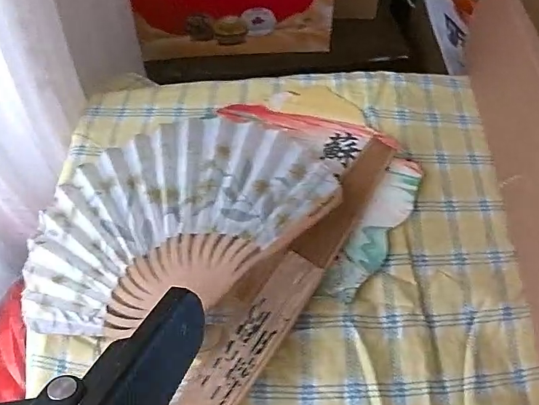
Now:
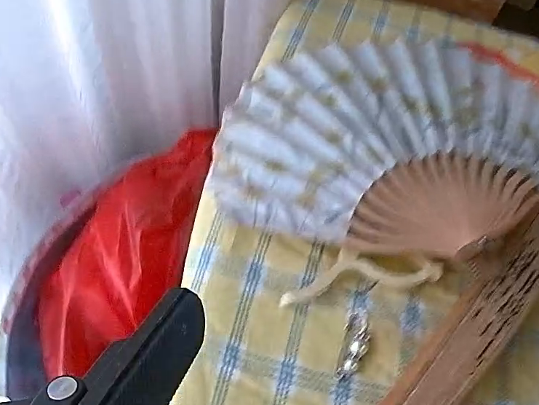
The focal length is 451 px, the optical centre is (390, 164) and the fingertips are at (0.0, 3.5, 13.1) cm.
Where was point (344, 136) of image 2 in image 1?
[101, 241]
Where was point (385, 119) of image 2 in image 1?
[133, 216]
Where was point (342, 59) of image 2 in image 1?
[108, 165]
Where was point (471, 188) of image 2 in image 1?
[195, 264]
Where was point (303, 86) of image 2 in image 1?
[79, 201]
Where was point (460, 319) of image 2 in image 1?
[192, 386]
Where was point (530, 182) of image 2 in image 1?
[250, 245]
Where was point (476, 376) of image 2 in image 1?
out of view
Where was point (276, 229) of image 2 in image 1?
[61, 332]
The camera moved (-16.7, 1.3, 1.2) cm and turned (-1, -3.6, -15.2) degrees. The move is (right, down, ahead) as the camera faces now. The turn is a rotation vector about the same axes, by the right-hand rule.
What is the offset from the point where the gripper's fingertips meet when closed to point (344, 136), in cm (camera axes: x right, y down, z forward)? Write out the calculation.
Same point in image 1: (101, 241)
Lens distortion: too large to triangulate
Depth by eye ≈ 27.2 cm
Right of the camera = (x - centre x) * depth / focal length = (344 - 390) * 27.2 / 451 = -2.8 cm
Down from the camera = (y - centre y) * depth / focal length = (136 - 164) * 27.2 / 451 = -1.7 cm
Offset = (right, down, depth) - fingertips = (-2.8, -1.7, 27.2) - (0.0, 3.5, 13.1) = (-2.8, -5.2, 14.1) cm
Between the fingers? no
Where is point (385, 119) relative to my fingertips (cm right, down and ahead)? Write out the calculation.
Same point in image 1: (133, 216)
Lens distortion: too large to triangulate
Depth by eye ≈ 28.5 cm
Right of the camera = (x - centre x) * depth / focal length = (385 - 390) * 28.5 / 451 = -0.3 cm
Down from the camera = (y - centre y) * depth / focal length = (119 - 164) * 28.5 / 451 = -2.8 cm
Offset = (right, down, depth) - fingertips = (-0.3, -2.8, 28.5) - (0.0, 3.5, 13.1) = (-0.3, -6.3, 15.4) cm
Between the fingers? no
